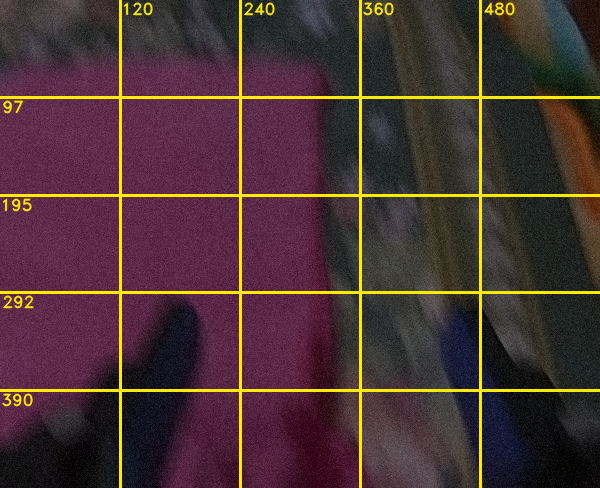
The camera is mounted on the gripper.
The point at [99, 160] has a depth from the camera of 25 cm.
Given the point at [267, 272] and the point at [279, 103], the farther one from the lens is the point at [279, 103].
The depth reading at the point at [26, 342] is 20 cm.
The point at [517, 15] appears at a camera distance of 27 cm.
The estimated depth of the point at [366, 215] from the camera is 24 cm.
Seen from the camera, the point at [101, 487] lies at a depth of 7 cm.
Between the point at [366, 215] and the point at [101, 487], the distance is 18 cm.
